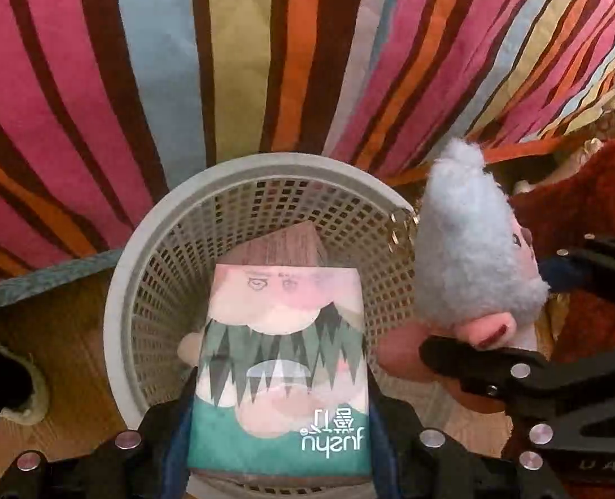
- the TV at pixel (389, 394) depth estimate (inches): Not in view.
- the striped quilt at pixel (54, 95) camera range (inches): 4.3
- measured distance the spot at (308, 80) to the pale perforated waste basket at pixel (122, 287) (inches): 6.3
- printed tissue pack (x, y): (280, 354)
